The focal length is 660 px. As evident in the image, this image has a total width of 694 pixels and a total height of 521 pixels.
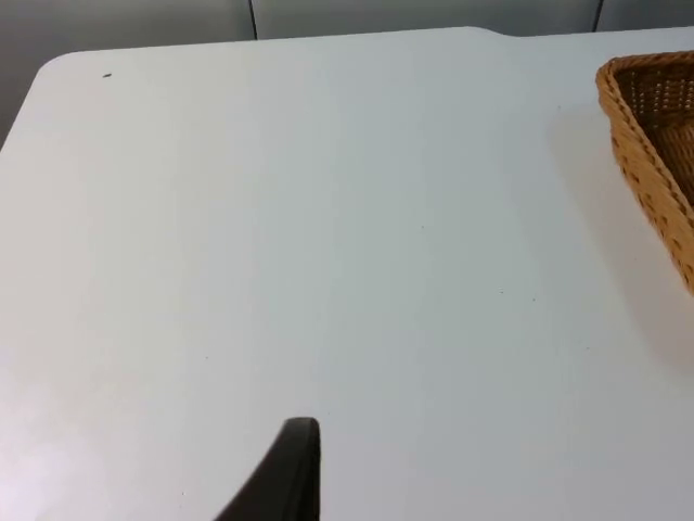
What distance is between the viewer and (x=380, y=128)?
0.62 metres

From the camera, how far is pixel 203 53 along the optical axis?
70.6 cm

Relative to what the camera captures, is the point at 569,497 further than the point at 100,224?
No

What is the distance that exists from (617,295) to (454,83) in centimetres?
28.9

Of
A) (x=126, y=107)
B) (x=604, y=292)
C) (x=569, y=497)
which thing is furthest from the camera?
(x=126, y=107)

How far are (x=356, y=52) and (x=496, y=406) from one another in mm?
438

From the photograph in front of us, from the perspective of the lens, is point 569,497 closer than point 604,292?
Yes

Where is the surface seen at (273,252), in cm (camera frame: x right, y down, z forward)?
(-5.9, -1.5, 50.5)

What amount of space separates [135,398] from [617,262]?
1.168 ft

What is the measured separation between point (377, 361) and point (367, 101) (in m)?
0.30

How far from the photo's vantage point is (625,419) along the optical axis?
417 mm

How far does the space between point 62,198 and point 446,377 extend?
344mm

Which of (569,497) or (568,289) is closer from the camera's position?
(569,497)

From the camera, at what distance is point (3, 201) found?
545 mm

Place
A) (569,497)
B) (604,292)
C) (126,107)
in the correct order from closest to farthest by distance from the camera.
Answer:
(569,497), (604,292), (126,107)

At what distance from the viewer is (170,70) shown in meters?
0.68

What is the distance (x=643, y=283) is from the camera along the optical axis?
0.49 metres

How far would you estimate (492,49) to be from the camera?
0.71m

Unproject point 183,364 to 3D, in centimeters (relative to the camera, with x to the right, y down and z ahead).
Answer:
(-10.8, 5.9, 43.1)

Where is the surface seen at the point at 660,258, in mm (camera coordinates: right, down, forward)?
(232, -10, 503)

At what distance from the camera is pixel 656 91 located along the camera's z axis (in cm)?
59.0

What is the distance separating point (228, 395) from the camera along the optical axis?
0.42 metres

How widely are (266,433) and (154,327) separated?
11.5 cm
